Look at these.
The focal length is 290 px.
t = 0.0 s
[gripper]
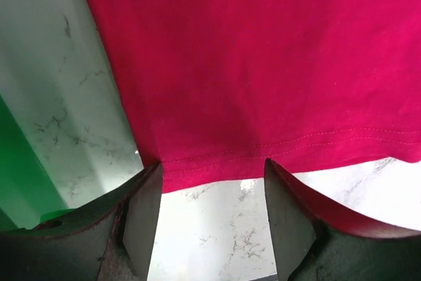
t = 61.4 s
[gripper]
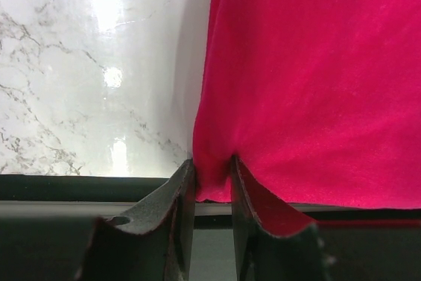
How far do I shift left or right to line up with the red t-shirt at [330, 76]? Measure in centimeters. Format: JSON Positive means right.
{"right_cm": 5.1}

